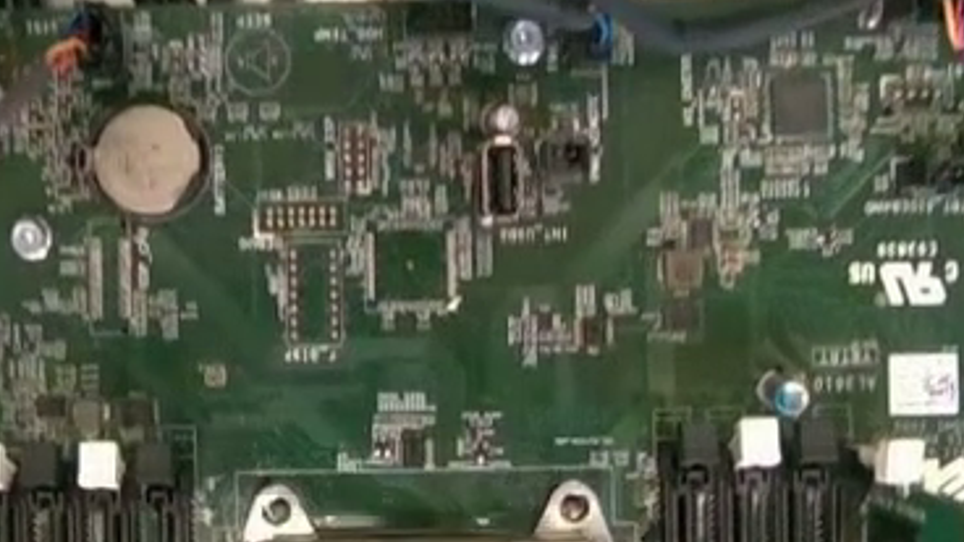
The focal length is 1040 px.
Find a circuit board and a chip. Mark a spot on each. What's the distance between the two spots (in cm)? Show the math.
Circuit board: pixel (420, 263), depth ≈ 19.6 cm
Chip: pixel (797, 92), depth ≈ 19.5 cm
Difference in the image plane ≈ 7.8 cm
Depth difference = 19.6 − 19.5 = 0.1 cm
Straight-line distance = √(difference in the image plane² + depth difference²) = √(7.8² + 0.1²) = 7.8 cm
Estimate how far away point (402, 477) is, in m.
0.196
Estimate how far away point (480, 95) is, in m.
0.197
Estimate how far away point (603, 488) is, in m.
0.195
